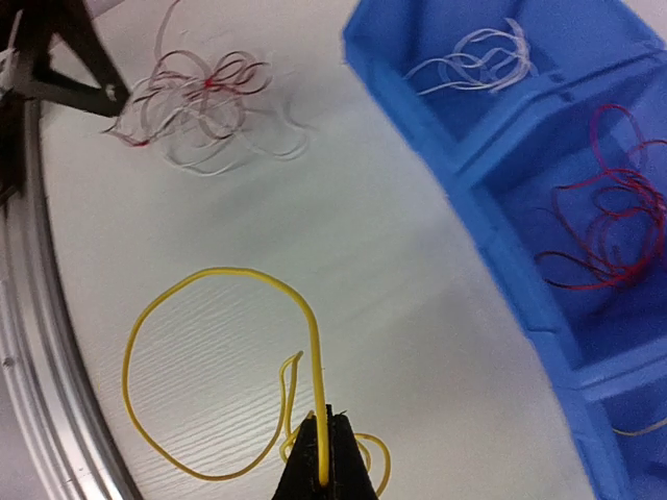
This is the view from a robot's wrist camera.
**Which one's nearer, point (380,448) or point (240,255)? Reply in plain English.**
Looks like point (380,448).

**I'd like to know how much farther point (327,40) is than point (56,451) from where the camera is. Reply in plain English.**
Roughly 10.6 cm farther from the camera.

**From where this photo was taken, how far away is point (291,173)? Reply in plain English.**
That's 27.7 cm.

